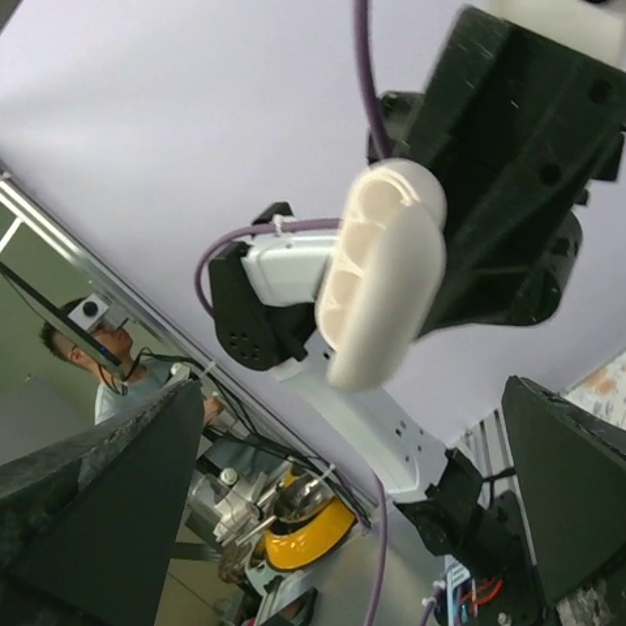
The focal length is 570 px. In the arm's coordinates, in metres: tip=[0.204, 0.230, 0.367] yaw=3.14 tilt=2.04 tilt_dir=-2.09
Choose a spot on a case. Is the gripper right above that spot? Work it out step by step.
Case: at (384, 268)
Spot straight below the gripper: below the picture
Gap right in the picture ≈ 0.028 m
Gap up in the picture ≈ 0.001 m
Picture right, in the arm's axes = (cos(yaw), sin(yaw)) = (cos(3.14), sin(3.14)) = (-1.000, 0.002)
Picture up, in the arm's axes = (-sin(yaw), cos(yaw)) = (-0.002, -1.000)
Move = gap right * picture right + gap up * picture up = 0.028 * (-1.000, 0.002) + 0.001 * (-0.002, -1.000) = (-0.028, -0.001) m
New position = tip + move = (0.204, 0.230) + (-0.028, -0.001) = (0.176, 0.229) m
Length of the move = sqrt((-0.028)^2 + (-0.001)^2) = 0.028 m
Lined up (within 0.02 m)? 0.028 >= 0.02, so no
